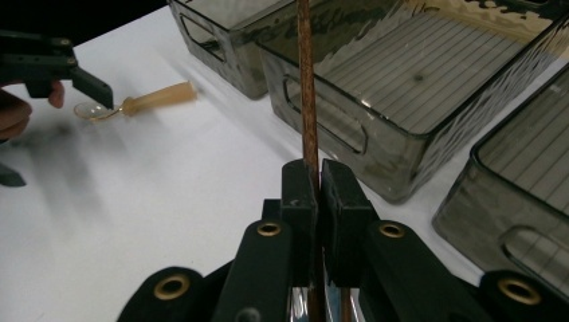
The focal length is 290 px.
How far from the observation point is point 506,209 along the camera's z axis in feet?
0.440

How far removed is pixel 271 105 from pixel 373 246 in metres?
0.227

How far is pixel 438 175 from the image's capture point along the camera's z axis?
218mm

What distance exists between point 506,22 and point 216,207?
348 mm

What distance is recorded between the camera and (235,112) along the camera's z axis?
297 millimetres

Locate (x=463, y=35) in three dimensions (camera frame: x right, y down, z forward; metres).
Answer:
(0.195, -0.137, 0.315)

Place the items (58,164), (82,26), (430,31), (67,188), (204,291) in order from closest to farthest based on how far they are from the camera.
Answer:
(204,291), (67,188), (58,164), (430,31), (82,26)

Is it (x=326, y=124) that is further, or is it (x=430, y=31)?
(x=430, y=31)

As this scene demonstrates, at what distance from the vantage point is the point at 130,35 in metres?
0.435

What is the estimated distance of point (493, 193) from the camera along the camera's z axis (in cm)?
13.5

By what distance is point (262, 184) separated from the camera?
239mm

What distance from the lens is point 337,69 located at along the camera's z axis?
314 mm

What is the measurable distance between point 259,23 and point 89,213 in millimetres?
218

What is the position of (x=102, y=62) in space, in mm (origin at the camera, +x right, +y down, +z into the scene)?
(-251, -136, 400)

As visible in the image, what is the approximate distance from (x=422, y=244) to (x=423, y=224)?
0.496 feet

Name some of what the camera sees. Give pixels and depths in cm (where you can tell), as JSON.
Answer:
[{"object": "beige handle", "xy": [152, 98], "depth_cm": 31.2}, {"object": "thin brown chopstick", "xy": [306, 94]}]

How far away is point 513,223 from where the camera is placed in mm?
135

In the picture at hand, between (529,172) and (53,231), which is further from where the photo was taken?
(53,231)
